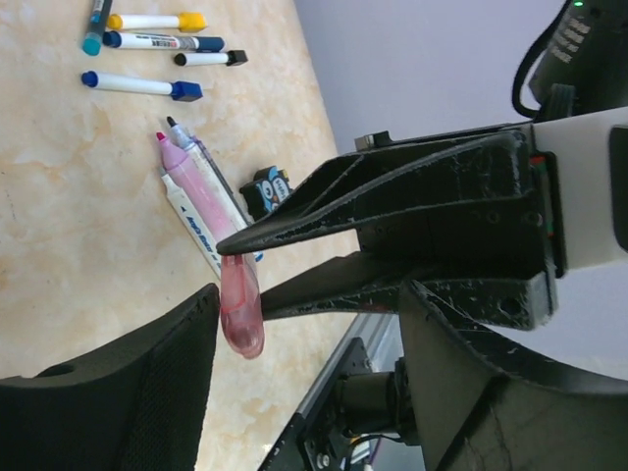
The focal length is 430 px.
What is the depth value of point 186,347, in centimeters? About 10.3 centimeters.
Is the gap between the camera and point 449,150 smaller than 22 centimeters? Yes.
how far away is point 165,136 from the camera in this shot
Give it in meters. About 0.298 meters.
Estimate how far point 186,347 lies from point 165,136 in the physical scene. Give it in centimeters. About 23.0 centimeters.
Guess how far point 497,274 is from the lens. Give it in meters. About 0.159 meters.
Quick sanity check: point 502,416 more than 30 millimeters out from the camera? Yes.
